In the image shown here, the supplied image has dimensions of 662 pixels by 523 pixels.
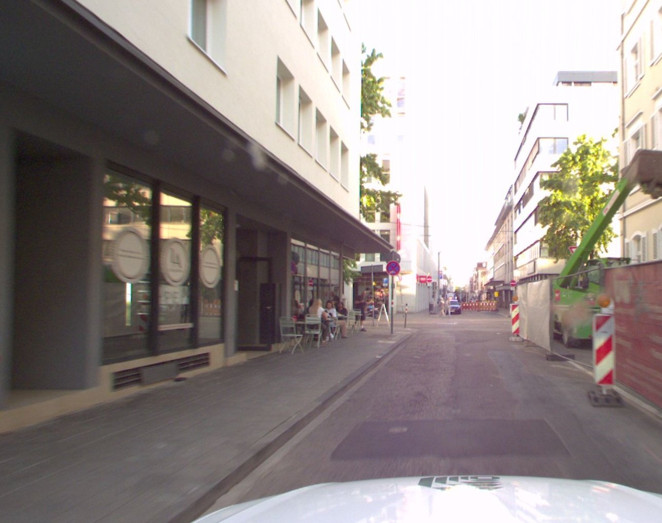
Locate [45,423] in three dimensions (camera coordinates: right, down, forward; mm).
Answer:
(-3020, 1804, 6395)

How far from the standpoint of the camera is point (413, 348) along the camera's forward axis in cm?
1488

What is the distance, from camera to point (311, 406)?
23.0 feet

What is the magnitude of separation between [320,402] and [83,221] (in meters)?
3.78

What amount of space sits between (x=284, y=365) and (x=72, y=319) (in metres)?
4.60

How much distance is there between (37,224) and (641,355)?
8011 mm

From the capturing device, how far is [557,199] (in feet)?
113

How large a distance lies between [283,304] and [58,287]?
7.13 meters

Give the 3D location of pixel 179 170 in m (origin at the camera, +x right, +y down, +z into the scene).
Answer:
(-2.34, -1.47, 9.21)

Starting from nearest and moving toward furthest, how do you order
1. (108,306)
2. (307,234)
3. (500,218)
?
(108,306)
(307,234)
(500,218)

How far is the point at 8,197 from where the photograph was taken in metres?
6.10

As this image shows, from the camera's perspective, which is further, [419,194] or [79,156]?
[419,194]

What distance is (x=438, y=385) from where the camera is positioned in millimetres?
8314

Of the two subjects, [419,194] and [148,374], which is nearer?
[148,374]

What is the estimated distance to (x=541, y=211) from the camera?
36.1 meters

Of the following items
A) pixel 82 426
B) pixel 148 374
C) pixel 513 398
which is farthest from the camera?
pixel 148 374

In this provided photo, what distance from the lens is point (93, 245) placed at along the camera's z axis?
7228 millimetres

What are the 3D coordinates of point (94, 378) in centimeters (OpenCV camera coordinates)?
(-285, 149, 718)

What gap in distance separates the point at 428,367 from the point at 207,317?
182 inches

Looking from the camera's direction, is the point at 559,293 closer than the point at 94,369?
No

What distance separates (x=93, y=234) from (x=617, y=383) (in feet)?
26.5

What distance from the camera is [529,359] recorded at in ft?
36.6

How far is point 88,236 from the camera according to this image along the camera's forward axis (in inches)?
283
